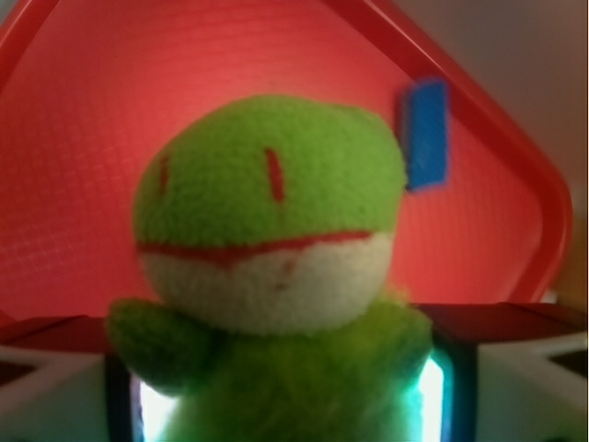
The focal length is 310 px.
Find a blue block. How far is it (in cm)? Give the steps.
Position in the image: (426, 133)
Edge pixels: (422, 79), (422, 189)
Apparent size = 189 − 79 = 110 px
Actual size ≈ 7.7 cm
Distance = focal length × actual size ÷ apparent size = 310 × 7.7 ÷ 110 = 21.7 cm
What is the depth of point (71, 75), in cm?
16.9
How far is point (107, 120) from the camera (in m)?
0.177
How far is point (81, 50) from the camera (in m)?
0.168
